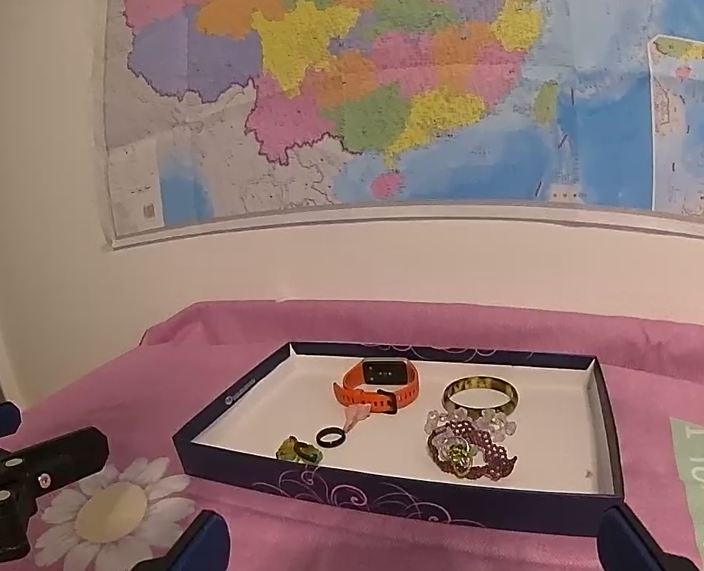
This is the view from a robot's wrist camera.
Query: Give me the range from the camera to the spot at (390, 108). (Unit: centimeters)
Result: Roughly 47.0 cm from the viewpoint.
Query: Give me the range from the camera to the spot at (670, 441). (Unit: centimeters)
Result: Roughly 25.7 cm from the viewpoint.
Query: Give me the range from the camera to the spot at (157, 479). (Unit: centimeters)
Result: Roughly 30.1 cm from the viewpoint.
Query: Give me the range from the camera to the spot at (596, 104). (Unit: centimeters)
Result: Roughly 37.9 cm from the viewpoint.
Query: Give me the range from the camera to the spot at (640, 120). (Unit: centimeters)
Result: Roughly 36.3 cm from the viewpoint.
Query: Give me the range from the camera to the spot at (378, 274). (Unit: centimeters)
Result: Roughly 52.6 cm from the viewpoint.
